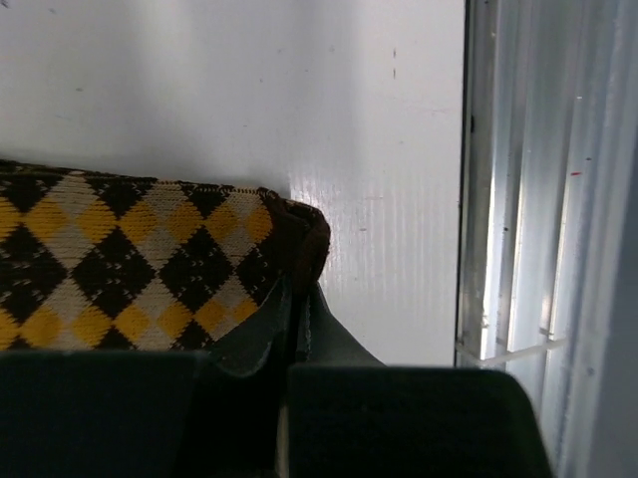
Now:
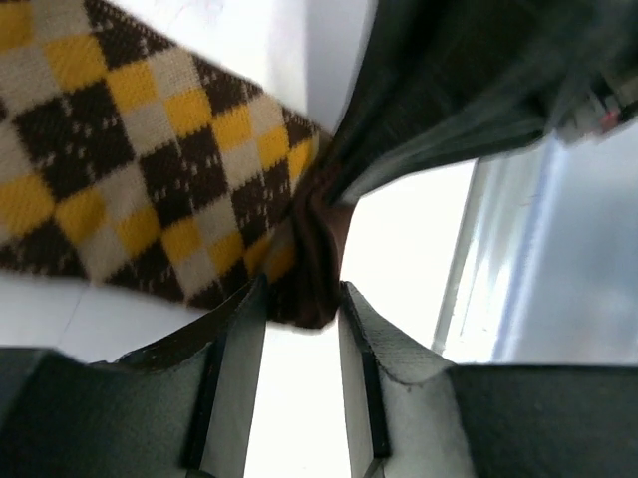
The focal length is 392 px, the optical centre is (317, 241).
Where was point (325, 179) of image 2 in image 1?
moved
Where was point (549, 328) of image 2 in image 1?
out of view
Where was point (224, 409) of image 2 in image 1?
on the gripper
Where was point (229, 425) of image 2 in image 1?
on the gripper
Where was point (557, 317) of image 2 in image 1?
out of view
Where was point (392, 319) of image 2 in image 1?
[384, 348]
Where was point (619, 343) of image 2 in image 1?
out of view
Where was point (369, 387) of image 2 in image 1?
on the gripper
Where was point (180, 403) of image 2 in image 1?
on the gripper
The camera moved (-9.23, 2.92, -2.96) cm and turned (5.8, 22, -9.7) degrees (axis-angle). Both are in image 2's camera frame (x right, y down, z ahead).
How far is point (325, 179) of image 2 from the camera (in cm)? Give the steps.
Same point in image 1: it moved, so can't triangulate
Estimated depth ≈ 15.1 cm
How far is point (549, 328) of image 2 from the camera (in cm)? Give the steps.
Same point in image 1: out of view, so can't triangulate
Estimated depth ≈ 33.4 cm
